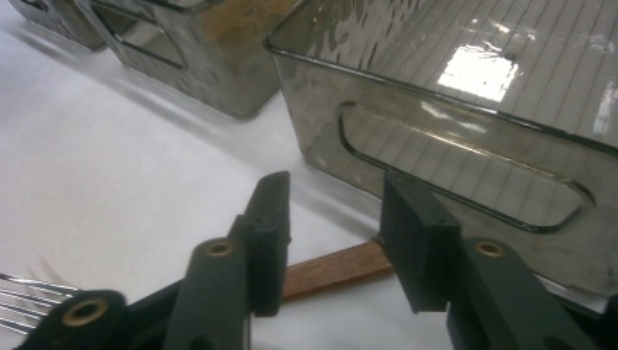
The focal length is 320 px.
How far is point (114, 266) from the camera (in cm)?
16.4
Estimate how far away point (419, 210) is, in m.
0.076
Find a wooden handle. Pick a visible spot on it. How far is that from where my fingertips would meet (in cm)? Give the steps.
Where the fingertips would meet: pixel (333, 193), depth ≈ 11.2 cm
Wooden handle: pixel (354, 266), depth ≈ 13.6 cm
Forward = object depth − fingertip depth = 13.6 − 11.2 = 2.4 cm
Right of the fingertips ≈ 1.1 cm
Down from the fingertips ≈ 3.2 cm
Total distance = √(forward² + right² + down²) = √(2.4² + 1.1² + 3.2²) = 4.1 cm
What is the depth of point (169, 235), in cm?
16.9
